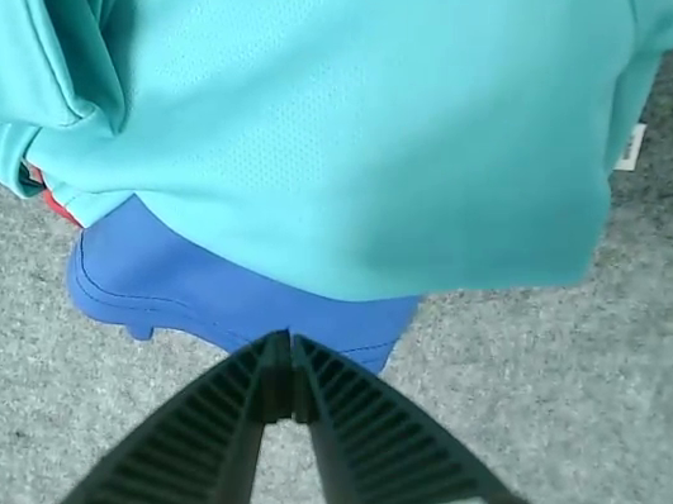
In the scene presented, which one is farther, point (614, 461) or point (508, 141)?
point (614, 461)

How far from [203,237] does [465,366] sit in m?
0.125

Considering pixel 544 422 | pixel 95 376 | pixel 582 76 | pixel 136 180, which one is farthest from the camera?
pixel 95 376

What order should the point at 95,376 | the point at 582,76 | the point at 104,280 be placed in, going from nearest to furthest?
the point at 582,76, the point at 104,280, the point at 95,376

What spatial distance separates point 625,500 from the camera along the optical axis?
227 mm

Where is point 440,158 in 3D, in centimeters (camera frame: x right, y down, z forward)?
(2.6, -2.3, 14.2)

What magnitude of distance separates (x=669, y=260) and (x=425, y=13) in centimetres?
14.4

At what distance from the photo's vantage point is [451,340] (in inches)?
9.23

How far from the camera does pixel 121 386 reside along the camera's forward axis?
27.2 cm

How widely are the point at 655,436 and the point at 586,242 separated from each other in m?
0.116

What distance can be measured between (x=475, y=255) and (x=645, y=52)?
2.46 inches

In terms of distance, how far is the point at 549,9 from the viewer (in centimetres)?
13.0

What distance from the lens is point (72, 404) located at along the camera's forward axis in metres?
0.278

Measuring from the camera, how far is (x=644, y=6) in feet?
0.428

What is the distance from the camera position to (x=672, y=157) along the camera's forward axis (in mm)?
210

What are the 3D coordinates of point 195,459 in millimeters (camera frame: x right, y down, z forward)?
(-23, 33, 92)

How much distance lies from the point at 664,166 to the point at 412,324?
11.0 centimetres

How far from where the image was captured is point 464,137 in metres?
0.139

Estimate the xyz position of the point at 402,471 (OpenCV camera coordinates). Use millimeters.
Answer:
(10, 34, 89)

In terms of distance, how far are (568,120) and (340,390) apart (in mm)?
84

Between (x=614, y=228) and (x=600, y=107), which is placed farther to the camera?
(x=614, y=228)

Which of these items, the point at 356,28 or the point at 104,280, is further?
the point at 104,280

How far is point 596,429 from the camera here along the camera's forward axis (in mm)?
227
